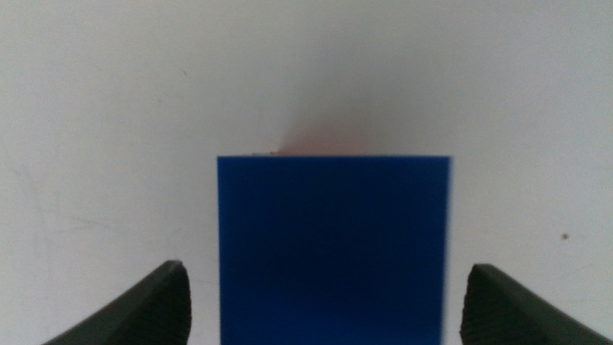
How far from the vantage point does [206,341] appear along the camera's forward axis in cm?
23.7

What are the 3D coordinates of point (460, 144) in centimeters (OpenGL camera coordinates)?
(8.0, 1.4, -24.0)

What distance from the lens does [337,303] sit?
0.12 meters

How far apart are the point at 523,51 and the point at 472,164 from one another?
0.210 ft

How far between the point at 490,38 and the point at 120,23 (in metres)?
0.19

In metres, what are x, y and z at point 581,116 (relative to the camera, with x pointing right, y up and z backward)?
(0.143, 0.029, -0.241)

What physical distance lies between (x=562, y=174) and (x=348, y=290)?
17.4 cm

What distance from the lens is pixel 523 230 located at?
9.50 inches

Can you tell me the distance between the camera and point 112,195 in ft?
0.76

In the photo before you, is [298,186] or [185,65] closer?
[298,186]

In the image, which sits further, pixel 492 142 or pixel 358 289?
pixel 492 142

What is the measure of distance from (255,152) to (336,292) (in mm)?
126

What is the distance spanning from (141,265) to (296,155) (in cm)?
9.8

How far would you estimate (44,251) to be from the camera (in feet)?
0.75

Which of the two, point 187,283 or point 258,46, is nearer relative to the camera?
point 187,283

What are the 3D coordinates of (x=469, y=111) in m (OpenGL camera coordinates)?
(0.085, 0.032, -0.239)

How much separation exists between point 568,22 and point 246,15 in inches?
6.55

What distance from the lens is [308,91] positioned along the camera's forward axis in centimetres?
23.5

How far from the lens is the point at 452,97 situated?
0.24 m

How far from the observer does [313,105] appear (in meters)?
0.24

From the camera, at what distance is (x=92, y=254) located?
0.757 feet
